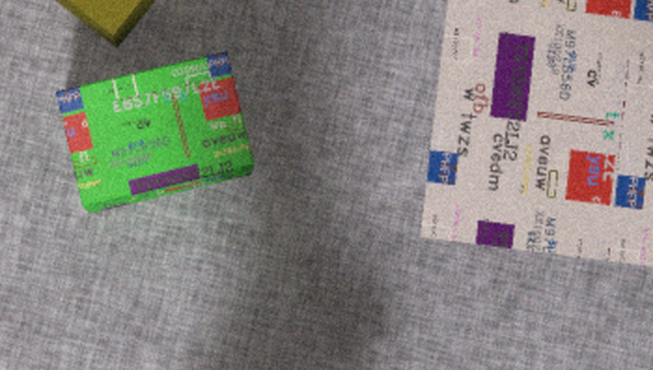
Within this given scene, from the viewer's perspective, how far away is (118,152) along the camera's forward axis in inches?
31.51

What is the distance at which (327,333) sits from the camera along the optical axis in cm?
85.7

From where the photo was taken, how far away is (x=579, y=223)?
0.87m

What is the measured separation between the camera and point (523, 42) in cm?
87.3

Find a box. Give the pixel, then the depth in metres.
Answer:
(155, 133), 0.802 metres

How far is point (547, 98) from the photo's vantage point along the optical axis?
0.87 meters

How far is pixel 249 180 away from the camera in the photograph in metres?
0.86
